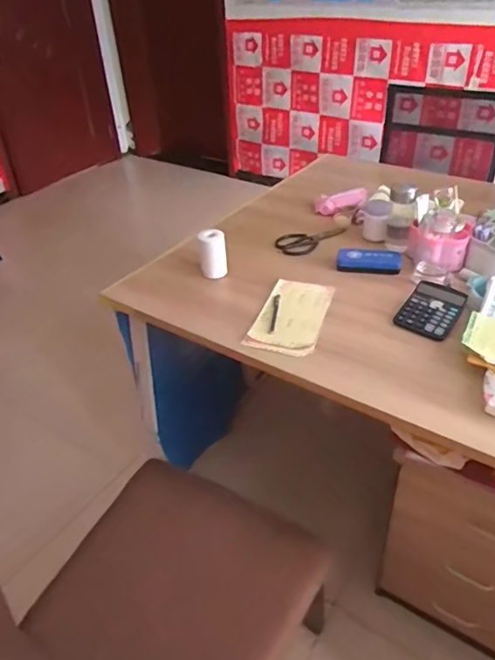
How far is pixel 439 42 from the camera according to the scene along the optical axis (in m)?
2.304

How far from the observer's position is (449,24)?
7.296ft

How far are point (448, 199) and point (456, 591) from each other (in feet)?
2.950

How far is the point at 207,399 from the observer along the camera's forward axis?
1.843 meters

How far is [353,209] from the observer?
55.17 inches

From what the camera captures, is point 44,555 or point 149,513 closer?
point 149,513

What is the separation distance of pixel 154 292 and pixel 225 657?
76.3cm

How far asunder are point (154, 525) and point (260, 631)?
0.992ft

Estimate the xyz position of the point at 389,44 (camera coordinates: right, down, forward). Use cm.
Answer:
(71.4, -142.5, 242.7)

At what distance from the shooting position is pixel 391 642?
1216 millimetres

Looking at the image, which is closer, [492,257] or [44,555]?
[492,257]

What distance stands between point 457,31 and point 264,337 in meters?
2.072

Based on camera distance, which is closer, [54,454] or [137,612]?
[137,612]

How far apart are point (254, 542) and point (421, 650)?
0.542 m

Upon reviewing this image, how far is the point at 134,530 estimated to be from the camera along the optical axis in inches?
41.70

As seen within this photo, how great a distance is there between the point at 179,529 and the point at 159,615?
16.5 centimetres

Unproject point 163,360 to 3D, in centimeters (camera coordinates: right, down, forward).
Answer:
(-23.0, 8.4, 141.9)

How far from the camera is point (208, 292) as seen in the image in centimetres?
126.3

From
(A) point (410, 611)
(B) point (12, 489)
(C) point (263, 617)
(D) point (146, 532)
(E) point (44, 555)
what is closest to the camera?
(C) point (263, 617)

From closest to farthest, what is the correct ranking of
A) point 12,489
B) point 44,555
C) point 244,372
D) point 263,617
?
point 263,617 < point 44,555 < point 12,489 < point 244,372

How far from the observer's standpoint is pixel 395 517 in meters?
1.079

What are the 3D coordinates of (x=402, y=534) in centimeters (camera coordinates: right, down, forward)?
(34.3, 44.8, 110.0)

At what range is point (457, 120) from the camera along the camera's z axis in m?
2.450
